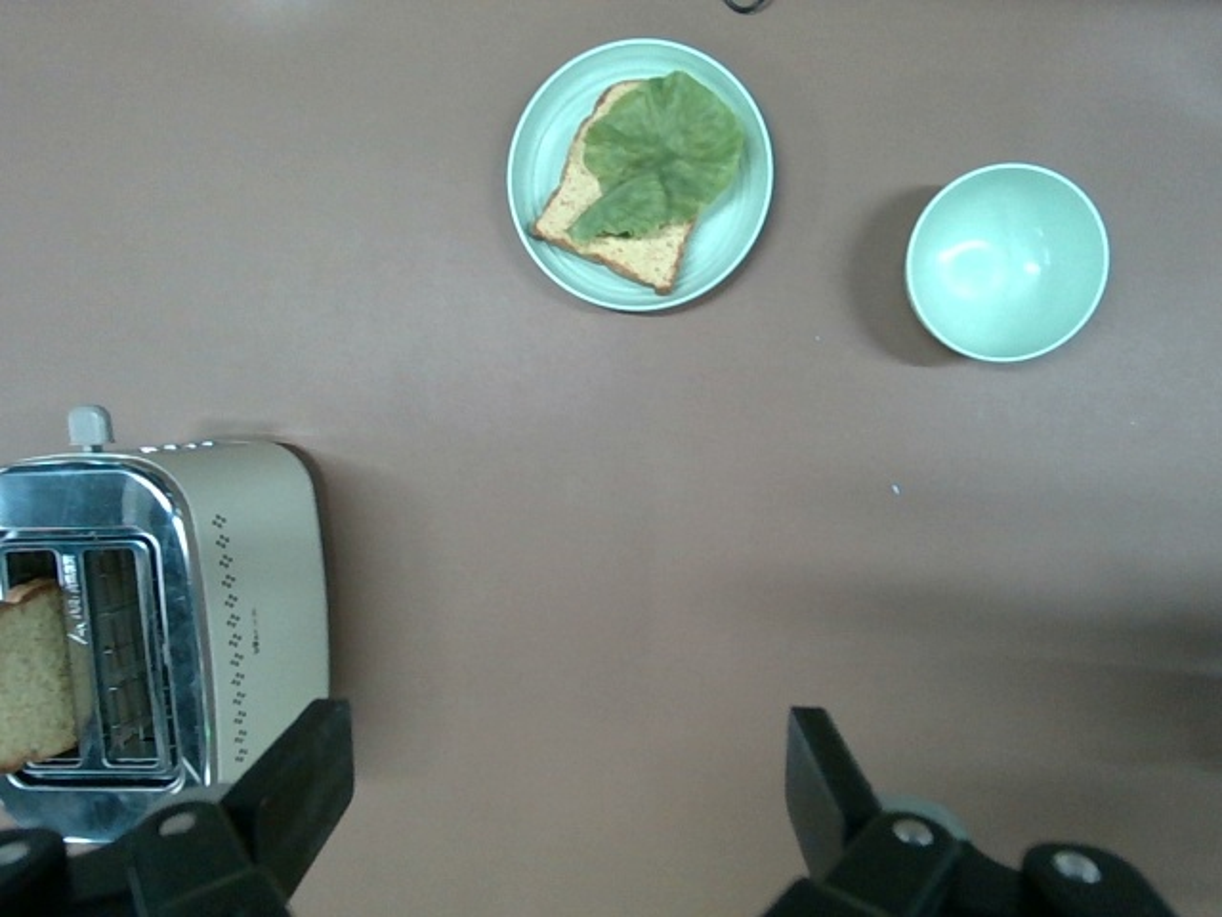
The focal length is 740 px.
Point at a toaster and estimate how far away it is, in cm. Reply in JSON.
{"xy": [180, 549], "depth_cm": 45.2}
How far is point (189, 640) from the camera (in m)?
0.458
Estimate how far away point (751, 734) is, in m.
0.606
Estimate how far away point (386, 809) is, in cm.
63.9
